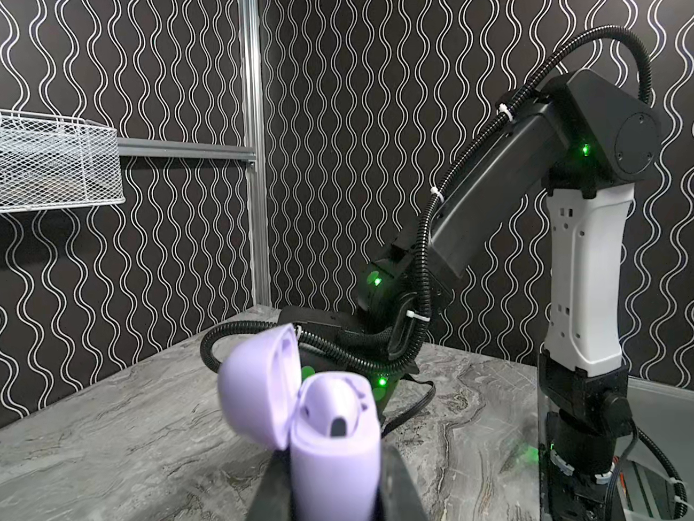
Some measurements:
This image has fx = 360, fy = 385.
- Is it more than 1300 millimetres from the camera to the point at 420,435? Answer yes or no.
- no
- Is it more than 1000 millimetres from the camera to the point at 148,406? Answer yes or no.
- no
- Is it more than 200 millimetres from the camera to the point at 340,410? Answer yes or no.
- no
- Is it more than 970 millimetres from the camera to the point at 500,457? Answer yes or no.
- no
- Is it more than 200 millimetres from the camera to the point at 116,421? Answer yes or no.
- yes
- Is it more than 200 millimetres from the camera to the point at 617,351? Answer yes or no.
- yes
